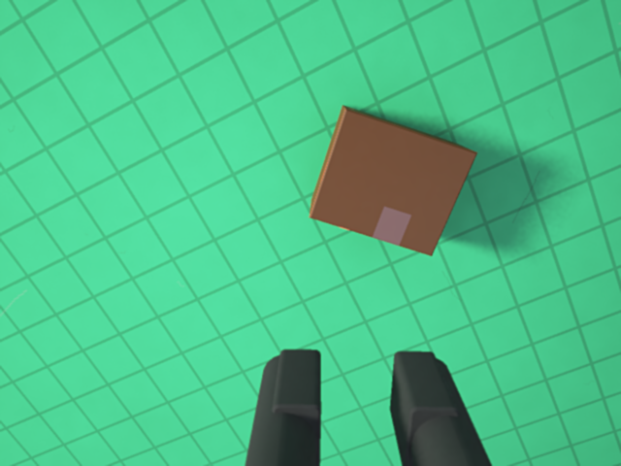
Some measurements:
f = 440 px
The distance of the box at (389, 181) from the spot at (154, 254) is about 0.15 m.
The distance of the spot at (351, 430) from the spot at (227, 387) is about 0.09 m.
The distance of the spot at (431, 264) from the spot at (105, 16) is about 0.22 m.
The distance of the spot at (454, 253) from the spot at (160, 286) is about 0.18 m.
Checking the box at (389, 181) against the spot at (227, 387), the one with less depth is the box at (389, 181).
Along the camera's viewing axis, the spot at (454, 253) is 0.26 m out.
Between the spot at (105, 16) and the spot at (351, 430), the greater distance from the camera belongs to the spot at (351, 430).
